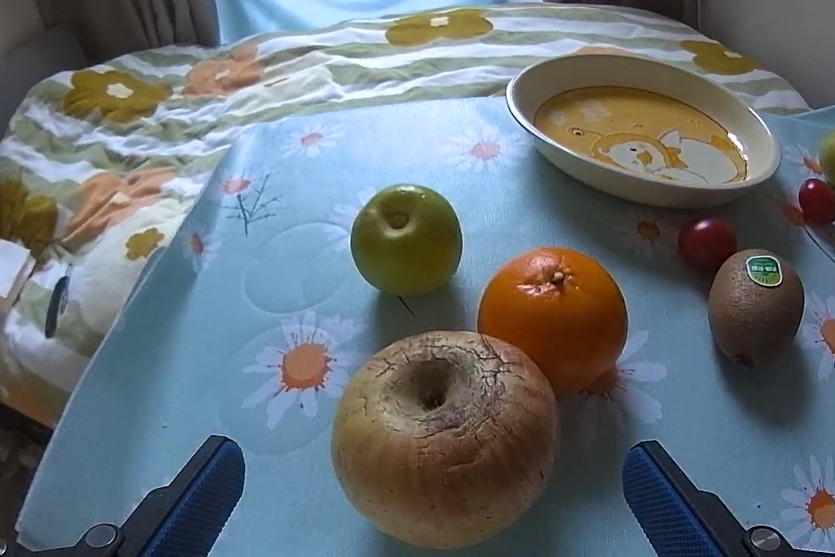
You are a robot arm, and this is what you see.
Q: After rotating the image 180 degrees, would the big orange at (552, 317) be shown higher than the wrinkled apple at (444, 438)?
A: no
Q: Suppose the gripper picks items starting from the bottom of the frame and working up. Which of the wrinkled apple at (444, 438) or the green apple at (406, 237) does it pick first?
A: the wrinkled apple
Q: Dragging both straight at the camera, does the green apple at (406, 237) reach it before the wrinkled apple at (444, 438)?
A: no
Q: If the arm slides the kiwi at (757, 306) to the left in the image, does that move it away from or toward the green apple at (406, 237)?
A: toward
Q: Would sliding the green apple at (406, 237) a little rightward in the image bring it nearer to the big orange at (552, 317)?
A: yes
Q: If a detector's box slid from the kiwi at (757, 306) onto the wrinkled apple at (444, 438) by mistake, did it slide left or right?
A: left
